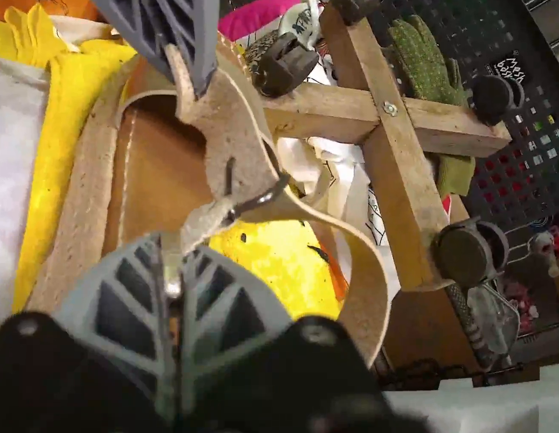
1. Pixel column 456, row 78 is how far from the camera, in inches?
21.1 inches
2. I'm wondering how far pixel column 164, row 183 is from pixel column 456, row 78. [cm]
47.6 centimeters
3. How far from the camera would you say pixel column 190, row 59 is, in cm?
12.0 centimeters
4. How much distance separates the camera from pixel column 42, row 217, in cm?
17.4 centimeters
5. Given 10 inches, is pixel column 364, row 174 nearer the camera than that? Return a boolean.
false
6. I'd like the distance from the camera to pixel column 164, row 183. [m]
0.183 meters
